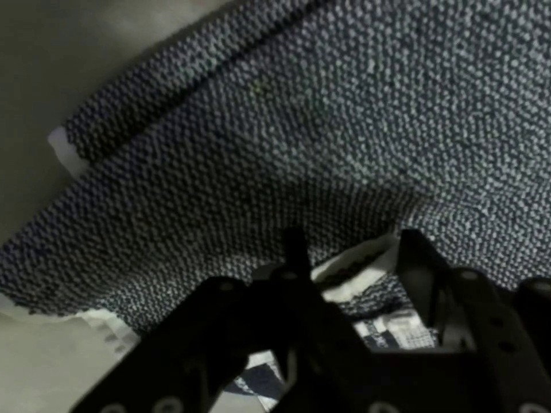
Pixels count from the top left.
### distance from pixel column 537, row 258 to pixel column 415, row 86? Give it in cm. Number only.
10.2

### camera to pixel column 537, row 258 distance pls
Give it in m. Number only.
0.190

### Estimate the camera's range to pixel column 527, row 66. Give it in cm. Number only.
14.8

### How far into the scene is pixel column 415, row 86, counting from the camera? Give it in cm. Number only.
15.3

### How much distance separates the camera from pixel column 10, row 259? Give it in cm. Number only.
15.6

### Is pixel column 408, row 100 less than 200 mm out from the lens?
yes

